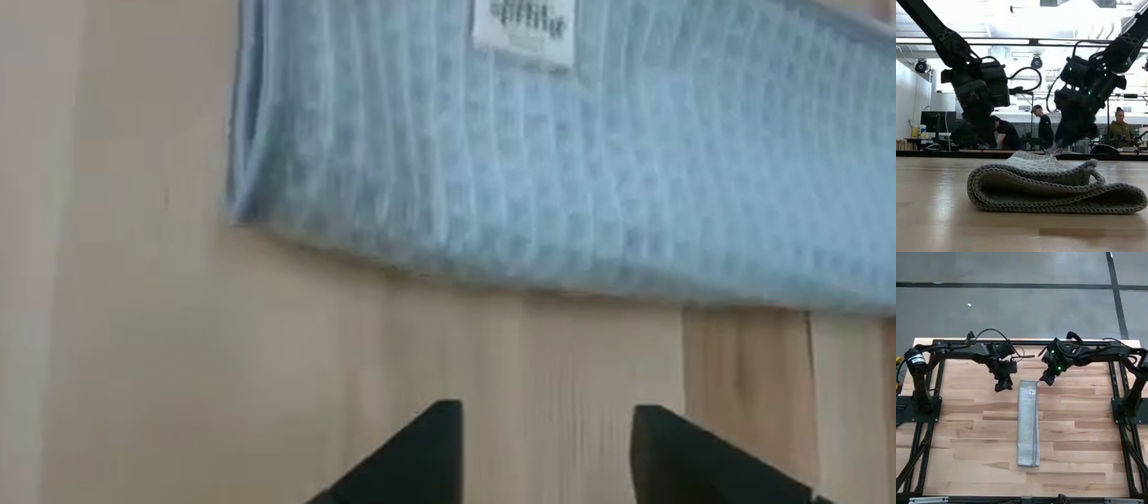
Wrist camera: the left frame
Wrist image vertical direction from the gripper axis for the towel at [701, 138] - Up.
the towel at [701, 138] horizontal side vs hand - Right.
